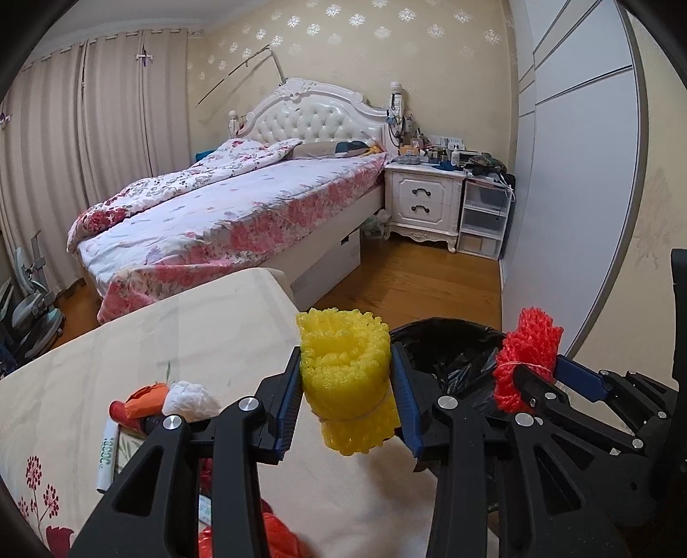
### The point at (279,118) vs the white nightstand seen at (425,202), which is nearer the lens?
white nightstand seen at (425,202)

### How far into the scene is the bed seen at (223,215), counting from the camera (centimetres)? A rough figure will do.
72

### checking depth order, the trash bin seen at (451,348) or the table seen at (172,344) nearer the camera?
table

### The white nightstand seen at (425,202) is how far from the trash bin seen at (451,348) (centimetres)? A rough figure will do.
145

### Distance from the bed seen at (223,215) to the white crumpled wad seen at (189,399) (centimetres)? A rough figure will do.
68

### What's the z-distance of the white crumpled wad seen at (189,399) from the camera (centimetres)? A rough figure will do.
17

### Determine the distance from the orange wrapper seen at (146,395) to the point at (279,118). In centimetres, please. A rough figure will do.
257

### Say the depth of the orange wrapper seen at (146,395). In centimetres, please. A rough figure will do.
17

